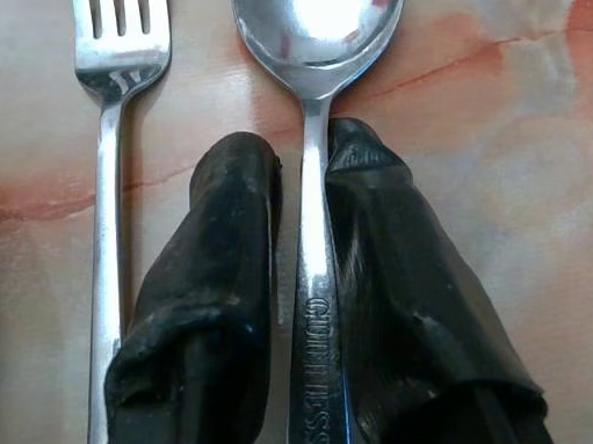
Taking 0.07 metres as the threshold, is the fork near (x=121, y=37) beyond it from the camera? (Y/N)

Y

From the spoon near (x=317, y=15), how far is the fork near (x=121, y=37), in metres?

0.048

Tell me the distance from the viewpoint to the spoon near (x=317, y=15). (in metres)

0.112

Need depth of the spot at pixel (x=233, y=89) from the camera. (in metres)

0.109

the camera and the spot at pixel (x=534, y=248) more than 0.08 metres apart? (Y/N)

Y

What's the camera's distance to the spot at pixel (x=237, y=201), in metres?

0.076

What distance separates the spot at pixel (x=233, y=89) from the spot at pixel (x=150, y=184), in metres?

0.030

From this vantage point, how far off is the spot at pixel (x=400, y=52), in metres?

0.114

